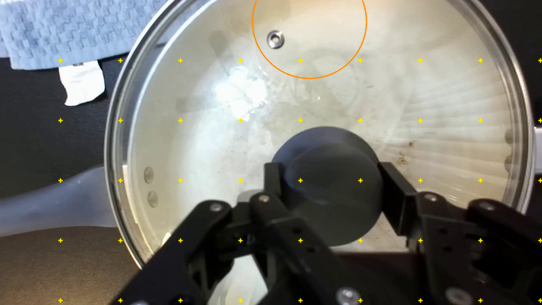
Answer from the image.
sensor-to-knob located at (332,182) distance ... 15.1 centimeters
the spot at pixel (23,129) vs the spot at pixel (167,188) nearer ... The spot at pixel (167,188)
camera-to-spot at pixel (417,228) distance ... 10.9 centimeters
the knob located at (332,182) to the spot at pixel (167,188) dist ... 12.1 centimeters
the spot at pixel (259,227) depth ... 11.1 centimeters
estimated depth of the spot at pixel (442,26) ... 18.5 centimeters
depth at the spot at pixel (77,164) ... 27.9 centimeters
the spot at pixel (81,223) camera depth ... 28.5 centimeters
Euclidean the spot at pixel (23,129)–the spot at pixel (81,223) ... 9.8 centimeters
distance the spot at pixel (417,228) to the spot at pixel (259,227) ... 5.5 centimeters
